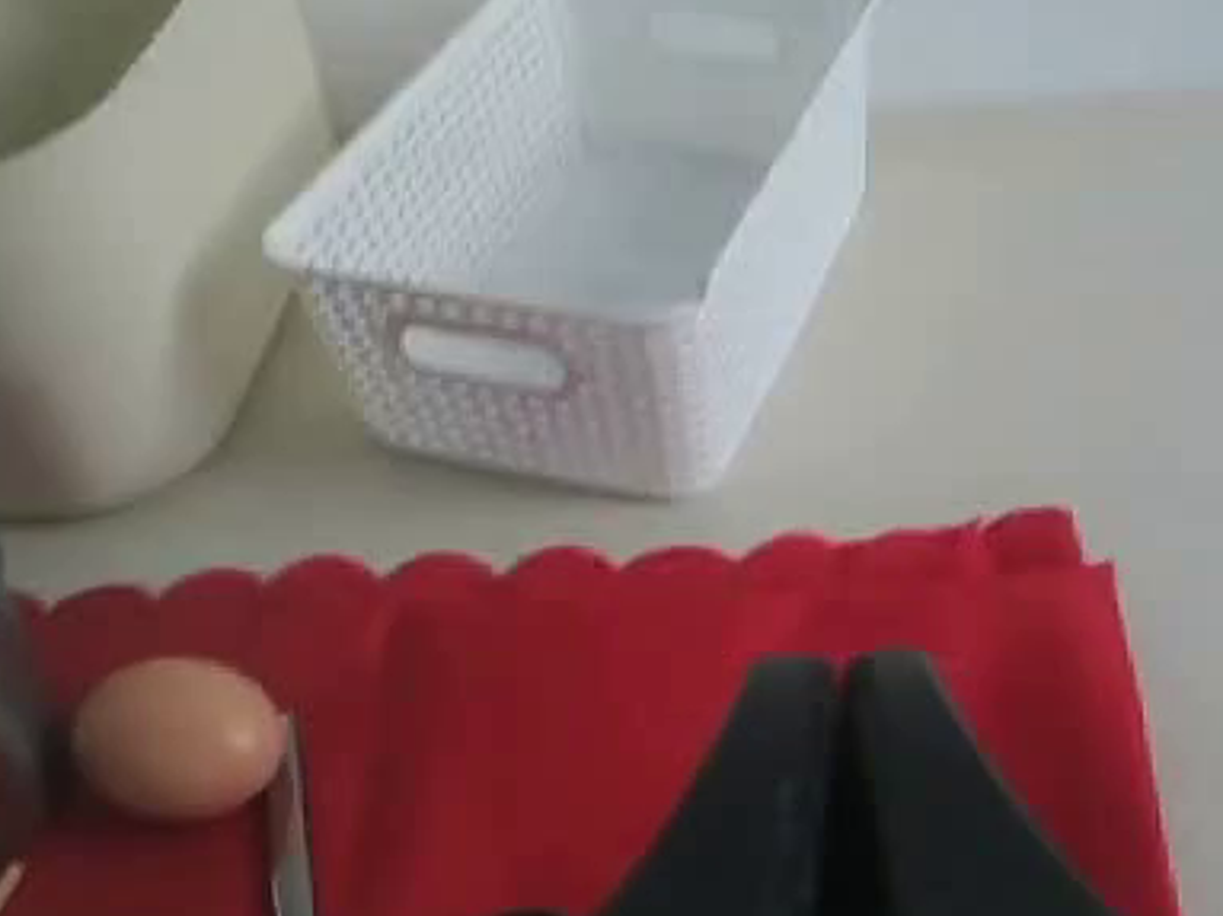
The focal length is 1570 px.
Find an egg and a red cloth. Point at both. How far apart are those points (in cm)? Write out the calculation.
Egg: at (174, 738), depth ~ 41.1 cm
Red cloth: at (509, 729), depth ~ 44.2 cm
Offset in the image plane ~ 8.1 cm
Depth offset = 44.2 - 41.1 = 3.1 cm
Distance = sqrt(offset in the image plane**2 + depth offset**2) = sqrt(8.1**2 + 3.1**2) = 8.7 cm
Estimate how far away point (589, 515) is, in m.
0.509
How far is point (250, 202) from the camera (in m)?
0.555
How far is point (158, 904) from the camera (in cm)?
41.3
